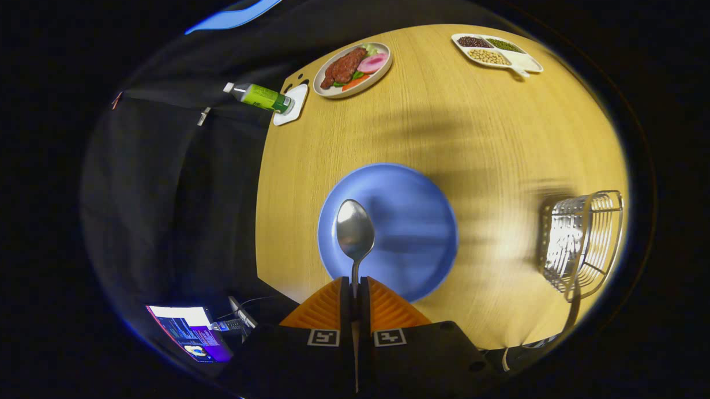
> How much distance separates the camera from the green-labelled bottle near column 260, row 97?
Its depth is about 14.5 in.
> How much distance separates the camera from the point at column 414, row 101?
Its depth is about 9.8 in.
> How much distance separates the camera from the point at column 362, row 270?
Its depth is about 10.4 in.
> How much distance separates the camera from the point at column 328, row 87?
Its depth is about 14.4 in.
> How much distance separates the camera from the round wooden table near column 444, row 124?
Its depth is about 8.7 in.
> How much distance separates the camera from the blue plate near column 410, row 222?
Its depth is about 9.2 in.
